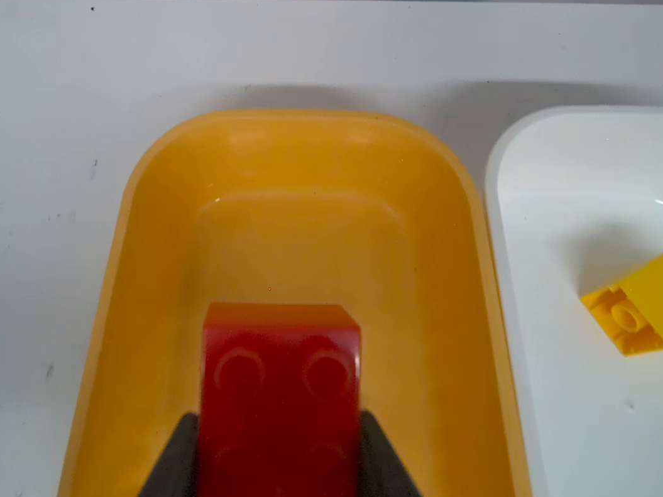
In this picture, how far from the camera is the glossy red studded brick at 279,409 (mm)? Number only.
77
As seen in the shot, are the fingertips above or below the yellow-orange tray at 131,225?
below
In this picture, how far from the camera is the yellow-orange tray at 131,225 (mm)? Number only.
193
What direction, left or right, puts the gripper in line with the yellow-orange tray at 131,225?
left
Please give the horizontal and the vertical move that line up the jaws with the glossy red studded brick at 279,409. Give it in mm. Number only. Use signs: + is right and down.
[1, -20]
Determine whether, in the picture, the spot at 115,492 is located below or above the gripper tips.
below
